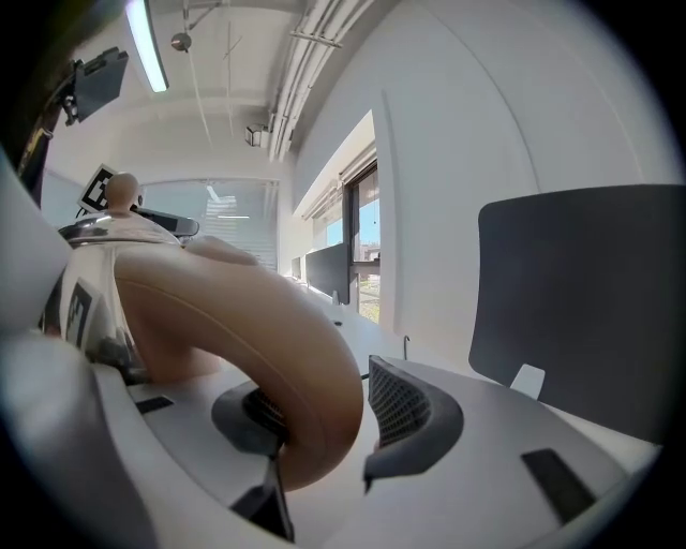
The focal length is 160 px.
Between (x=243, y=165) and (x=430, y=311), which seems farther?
(x=243, y=165)

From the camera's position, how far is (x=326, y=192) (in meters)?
1.659

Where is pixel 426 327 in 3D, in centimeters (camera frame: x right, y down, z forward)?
(29.9, 18.2, 51.5)

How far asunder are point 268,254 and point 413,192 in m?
2.409

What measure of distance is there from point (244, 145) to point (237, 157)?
27.3 cm

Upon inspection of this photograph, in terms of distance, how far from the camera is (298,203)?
215.0 centimetres

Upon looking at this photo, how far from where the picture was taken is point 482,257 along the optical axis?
171 mm

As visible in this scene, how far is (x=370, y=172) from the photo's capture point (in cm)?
113.1

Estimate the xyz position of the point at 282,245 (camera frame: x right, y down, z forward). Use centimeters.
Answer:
(-94.8, -50.0, 252.6)

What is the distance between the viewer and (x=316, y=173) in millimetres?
1417

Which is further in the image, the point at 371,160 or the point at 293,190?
the point at 293,190

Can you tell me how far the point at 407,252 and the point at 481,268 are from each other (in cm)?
42.1

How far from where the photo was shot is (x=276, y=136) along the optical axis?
1.762 metres

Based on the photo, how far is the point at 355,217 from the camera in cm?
142.4

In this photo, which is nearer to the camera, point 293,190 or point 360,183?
point 360,183

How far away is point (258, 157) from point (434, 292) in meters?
3.176

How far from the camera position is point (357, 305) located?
153.3 cm
